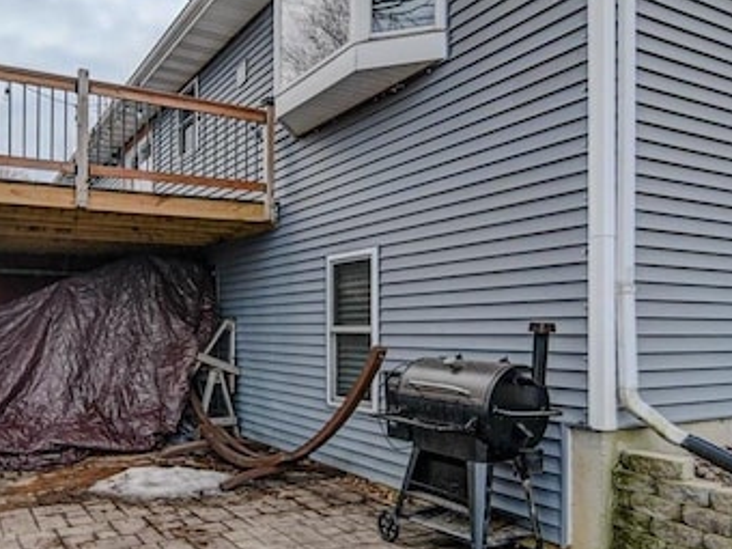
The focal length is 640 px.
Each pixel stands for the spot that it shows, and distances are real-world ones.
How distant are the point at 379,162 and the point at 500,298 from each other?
180 cm

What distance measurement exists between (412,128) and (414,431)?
246 centimetres

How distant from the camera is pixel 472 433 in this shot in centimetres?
367

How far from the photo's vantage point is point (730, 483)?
3854mm

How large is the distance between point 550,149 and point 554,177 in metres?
0.18

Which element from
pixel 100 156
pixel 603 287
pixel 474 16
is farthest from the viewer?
pixel 100 156

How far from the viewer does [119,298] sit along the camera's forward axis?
24.4 feet

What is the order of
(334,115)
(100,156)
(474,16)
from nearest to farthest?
(474,16), (334,115), (100,156)

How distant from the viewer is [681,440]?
369 cm

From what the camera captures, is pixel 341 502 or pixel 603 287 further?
pixel 341 502

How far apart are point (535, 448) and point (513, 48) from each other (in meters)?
2.56

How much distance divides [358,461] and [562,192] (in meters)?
2.94

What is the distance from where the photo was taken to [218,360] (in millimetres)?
7680

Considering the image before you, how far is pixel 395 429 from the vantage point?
169 inches

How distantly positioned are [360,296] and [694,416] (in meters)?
2.74

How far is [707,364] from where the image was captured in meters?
4.39

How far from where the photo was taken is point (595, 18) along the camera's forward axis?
4005 millimetres

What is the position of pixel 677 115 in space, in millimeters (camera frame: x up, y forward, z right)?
(928, 4326, 1826)

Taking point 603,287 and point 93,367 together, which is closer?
point 603,287

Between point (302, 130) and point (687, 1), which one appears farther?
point (302, 130)

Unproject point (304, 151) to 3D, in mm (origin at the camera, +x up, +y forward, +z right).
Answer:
(1222, 6641, -659)

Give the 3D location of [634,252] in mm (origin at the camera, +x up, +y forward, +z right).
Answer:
(98, 3947, 1483)

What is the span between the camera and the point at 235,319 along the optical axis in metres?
7.91
